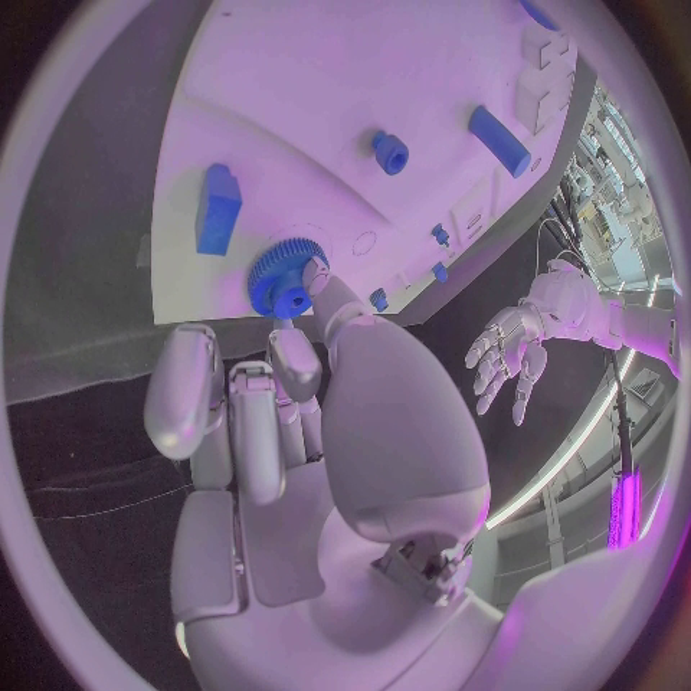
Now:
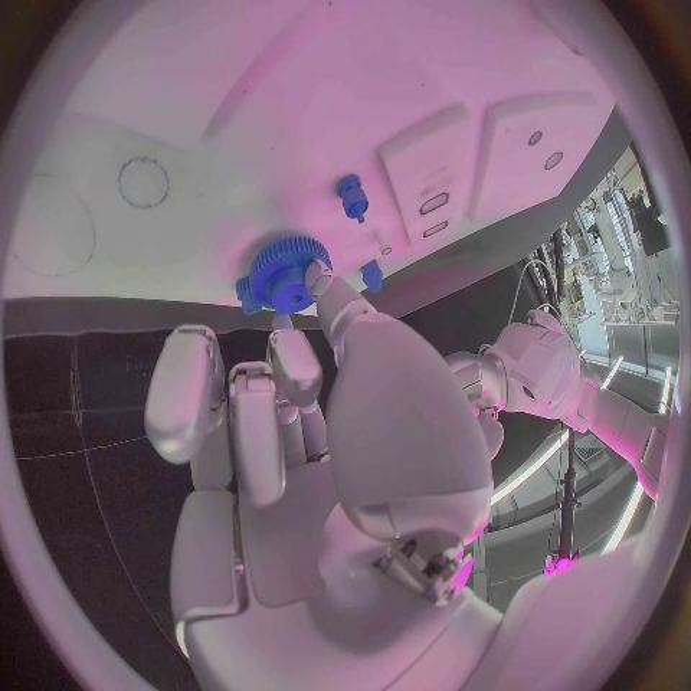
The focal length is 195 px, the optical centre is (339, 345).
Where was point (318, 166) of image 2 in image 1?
[428, 224]
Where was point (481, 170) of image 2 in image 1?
[495, 194]
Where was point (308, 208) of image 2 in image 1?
[418, 244]
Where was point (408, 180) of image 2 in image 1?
[462, 217]
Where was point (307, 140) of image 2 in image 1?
[428, 216]
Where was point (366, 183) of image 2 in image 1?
[443, 224]
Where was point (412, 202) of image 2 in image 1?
[464, 225]
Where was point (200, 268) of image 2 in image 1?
[359, 288]
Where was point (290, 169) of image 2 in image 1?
[418, 229]
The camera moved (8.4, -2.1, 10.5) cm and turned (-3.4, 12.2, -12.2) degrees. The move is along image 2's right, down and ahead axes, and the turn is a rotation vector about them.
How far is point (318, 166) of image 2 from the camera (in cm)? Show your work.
In image 1: (428, 224)
Lens distortion: too large to triangulate
Depth by eye: about 8.1 cm
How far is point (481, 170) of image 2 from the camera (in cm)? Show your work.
In image 1: (495, 194)
Lens distortion: too large to triangulate
Depth by eye: about 9.5 cm
